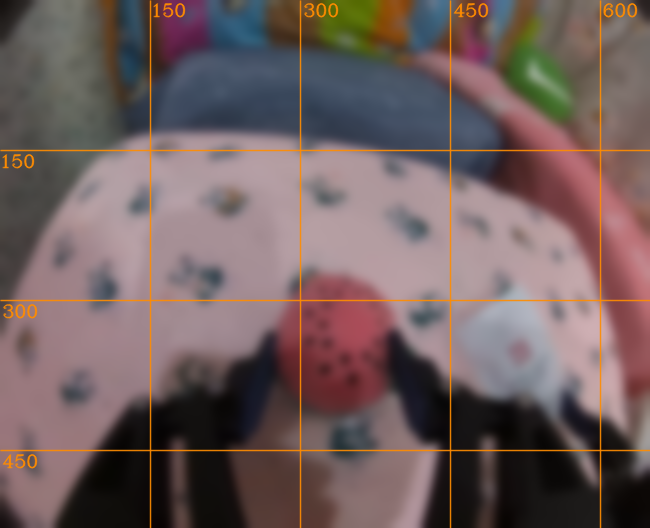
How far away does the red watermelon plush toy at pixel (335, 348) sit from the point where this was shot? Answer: The depth is 0.101 metres.
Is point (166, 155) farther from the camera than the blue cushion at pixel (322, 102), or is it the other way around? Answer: I think the blue cushion at pixel (322, 102).
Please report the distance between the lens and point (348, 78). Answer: Approximately 0.430 metres.
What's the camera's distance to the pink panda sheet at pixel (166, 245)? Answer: Around 0.158 metres.
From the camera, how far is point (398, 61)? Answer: I'd say 0.635 metres.
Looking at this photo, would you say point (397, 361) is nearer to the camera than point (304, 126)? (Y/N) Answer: Y
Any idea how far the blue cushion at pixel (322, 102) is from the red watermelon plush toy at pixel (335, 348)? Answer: About 0.348 metres apart.
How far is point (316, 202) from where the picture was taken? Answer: It's 0.198 metres away.
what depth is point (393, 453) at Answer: 0.109 metres, roughly.
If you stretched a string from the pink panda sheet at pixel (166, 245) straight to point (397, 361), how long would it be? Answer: approx 0.158 metres
